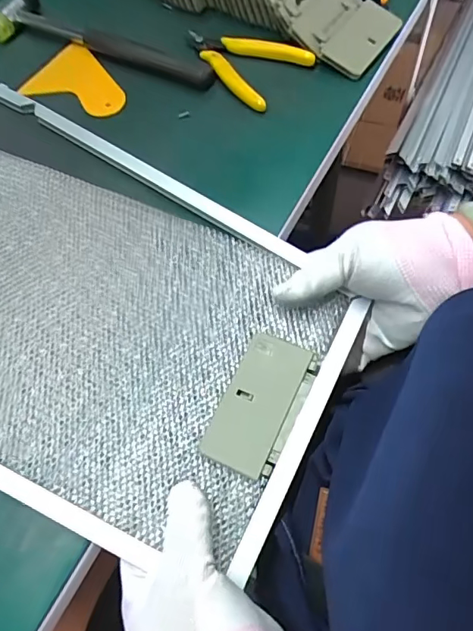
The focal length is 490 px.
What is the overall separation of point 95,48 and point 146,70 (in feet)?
0.20

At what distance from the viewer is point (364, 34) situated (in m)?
0.43

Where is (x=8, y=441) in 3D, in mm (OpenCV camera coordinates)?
(-138, 76, 294)

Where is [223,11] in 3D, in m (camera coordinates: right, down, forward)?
(-0.013, -0.295, 0.472)

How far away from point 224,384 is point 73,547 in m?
0.12

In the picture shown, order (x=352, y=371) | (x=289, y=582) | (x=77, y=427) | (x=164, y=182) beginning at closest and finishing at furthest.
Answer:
(x=289, y=582), (x=77, y=427), (x=352, y=371), (x=164, y=182)

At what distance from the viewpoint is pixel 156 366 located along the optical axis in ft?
1.05

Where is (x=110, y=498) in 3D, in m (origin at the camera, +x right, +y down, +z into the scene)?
(-0.073, 0.106, 0.281)

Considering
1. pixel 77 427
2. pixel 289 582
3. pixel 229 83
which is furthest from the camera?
pixel 229 83

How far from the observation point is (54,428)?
0.986 ft

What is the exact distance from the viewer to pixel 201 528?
25.0 cm

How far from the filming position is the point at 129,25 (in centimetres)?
50.4

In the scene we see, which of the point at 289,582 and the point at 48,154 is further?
the point at 48,154

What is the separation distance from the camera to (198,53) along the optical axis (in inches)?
17.54

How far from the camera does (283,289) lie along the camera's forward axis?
31.5 centimetres

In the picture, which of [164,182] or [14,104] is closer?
[164,182]

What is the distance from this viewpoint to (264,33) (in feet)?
1.49

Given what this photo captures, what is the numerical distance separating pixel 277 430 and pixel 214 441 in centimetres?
3.8

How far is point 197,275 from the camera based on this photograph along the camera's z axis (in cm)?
34.6

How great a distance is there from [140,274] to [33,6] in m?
0.34

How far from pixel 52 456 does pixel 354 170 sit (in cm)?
119.3

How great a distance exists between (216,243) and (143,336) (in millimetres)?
85

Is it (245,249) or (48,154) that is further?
(48,154)
